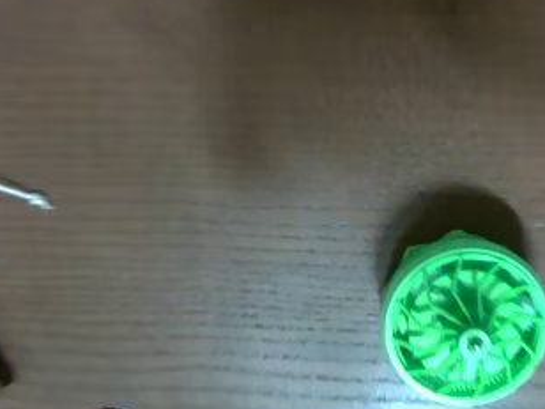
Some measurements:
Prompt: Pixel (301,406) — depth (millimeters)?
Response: About 200 millimeters from the camera.

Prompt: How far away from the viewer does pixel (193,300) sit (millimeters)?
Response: Its depth is about 199 millimeters.

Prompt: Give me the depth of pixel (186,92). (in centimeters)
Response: That's 18.9 centimeters.

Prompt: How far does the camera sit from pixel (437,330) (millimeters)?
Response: 162 millimeters from the camera.

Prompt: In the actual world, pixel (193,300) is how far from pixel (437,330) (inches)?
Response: About 3.3 inches apart.

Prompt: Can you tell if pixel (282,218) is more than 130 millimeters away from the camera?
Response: yes

